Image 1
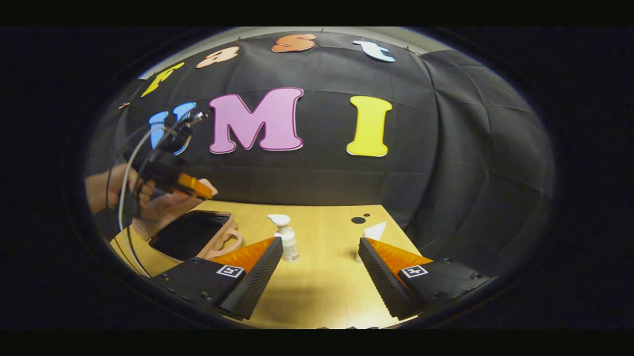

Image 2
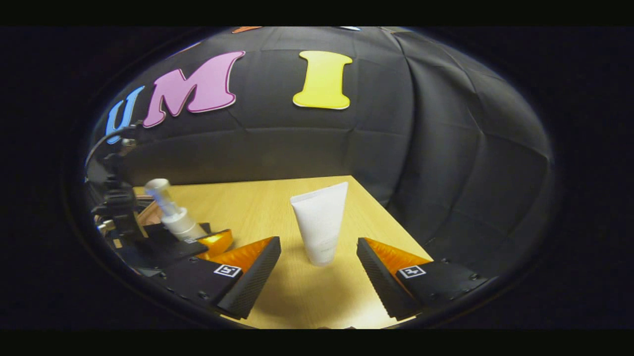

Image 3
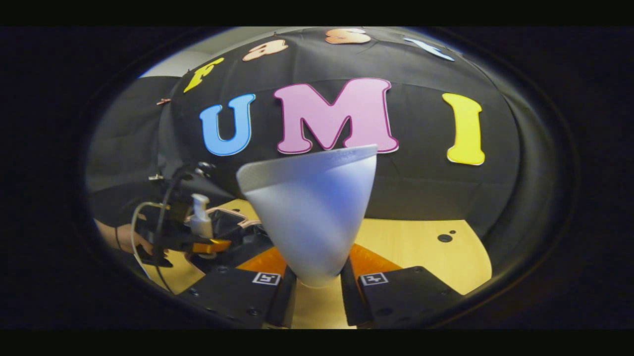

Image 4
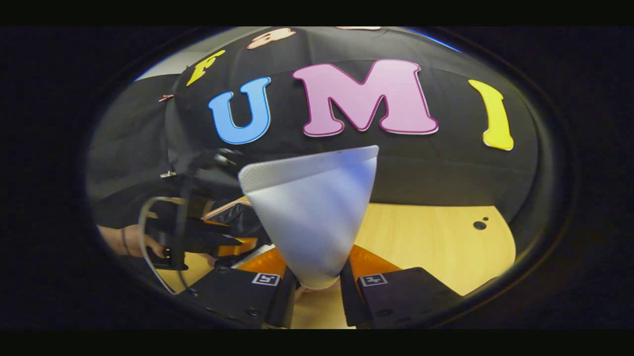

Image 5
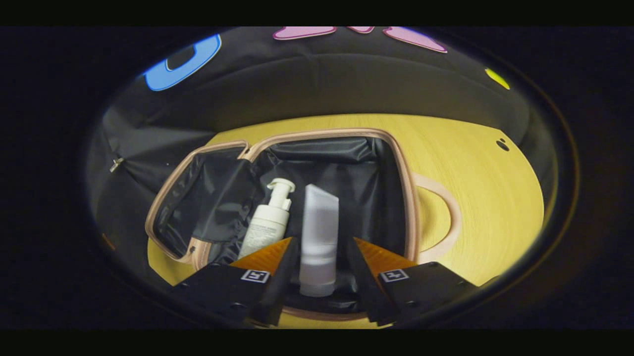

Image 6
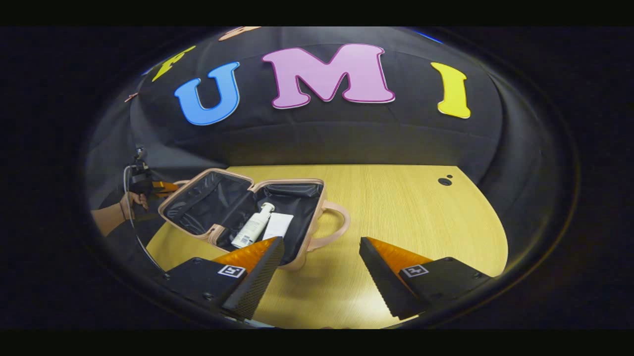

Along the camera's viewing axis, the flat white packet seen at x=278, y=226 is 35 cm out.
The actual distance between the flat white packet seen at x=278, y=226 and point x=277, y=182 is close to 17 cm.
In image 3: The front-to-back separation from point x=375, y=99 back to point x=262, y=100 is 11 cm.
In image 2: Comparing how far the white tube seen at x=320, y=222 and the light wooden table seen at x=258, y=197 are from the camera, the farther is the light wooden table.
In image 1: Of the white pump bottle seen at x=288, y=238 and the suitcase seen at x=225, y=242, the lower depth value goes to the white pump bottle.
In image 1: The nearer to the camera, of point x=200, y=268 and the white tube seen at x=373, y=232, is point x=200, y=268.
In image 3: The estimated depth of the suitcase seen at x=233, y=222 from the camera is 45 cm.
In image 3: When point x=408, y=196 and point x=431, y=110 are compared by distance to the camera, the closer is point x=431, y=110.
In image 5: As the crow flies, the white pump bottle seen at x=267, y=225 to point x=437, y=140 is 37 cm.
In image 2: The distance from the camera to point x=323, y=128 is 43 cm.
